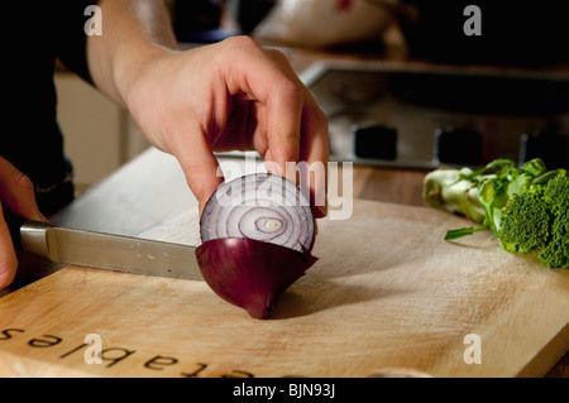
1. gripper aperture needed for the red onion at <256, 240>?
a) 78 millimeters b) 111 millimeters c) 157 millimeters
a
